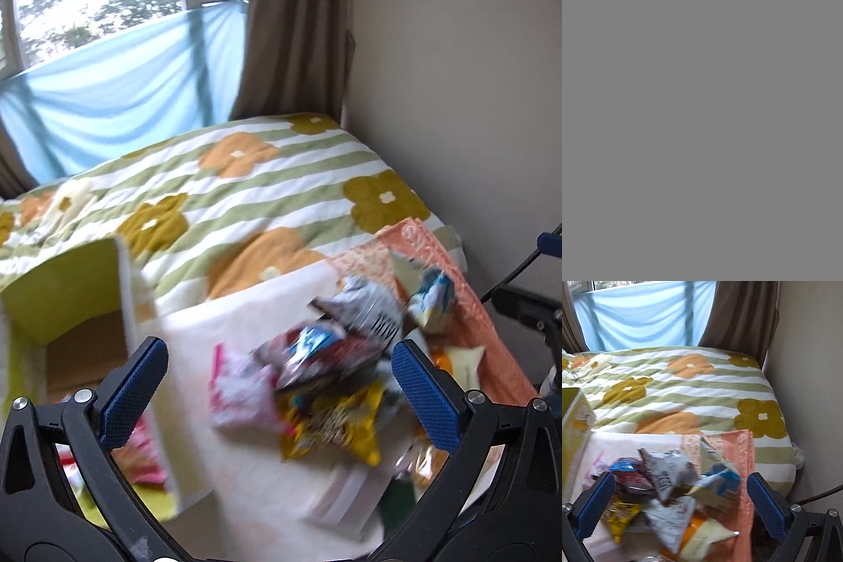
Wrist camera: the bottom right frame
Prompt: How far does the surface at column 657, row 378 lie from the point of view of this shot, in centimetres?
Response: about 82.6 centimetres

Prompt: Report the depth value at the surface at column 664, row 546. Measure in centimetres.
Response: about 21.2 centimetres

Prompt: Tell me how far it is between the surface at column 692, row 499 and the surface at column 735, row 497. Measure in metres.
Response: about 0.087 metres

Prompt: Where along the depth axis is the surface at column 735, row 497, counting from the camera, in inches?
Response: about 11.0 inches

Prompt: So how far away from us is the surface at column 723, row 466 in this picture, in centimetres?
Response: about 26.7 centimetres

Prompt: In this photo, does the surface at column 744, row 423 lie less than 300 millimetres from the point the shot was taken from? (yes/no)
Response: no

